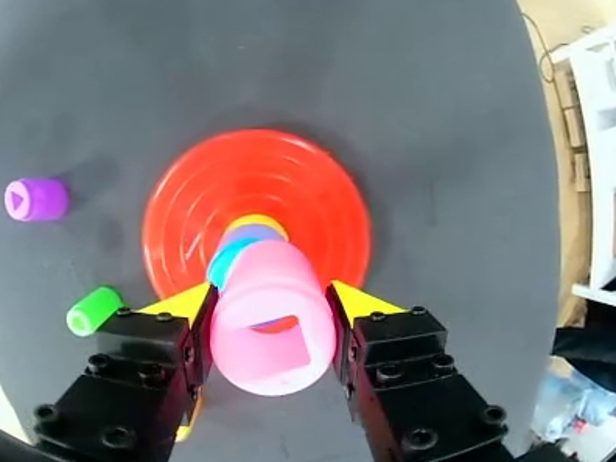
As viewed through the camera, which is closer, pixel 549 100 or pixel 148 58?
pixel 148 58

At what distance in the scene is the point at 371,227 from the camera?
263mm

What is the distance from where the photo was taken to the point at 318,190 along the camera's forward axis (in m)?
0.234

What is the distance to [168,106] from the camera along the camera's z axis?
0.231 meters

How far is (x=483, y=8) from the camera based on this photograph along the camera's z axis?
9.89 inches

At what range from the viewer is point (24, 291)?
23.2cm

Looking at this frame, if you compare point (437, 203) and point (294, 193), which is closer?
point (294, 193)

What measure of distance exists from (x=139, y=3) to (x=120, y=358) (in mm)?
292

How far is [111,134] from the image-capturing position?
0.227 metres

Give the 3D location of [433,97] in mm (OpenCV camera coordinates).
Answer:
(112, -112, 256)

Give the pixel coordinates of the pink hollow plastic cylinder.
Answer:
(269, 339)

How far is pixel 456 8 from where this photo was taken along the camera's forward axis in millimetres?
248

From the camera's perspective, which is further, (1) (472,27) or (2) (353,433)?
(2) (353,433)

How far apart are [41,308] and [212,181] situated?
0.733 feet

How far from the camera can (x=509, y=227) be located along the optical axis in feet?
0.925

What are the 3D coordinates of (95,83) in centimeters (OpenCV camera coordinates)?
(-18.3, -12.0, 21.9)

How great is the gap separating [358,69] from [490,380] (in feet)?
1.162

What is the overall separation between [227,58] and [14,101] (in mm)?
226
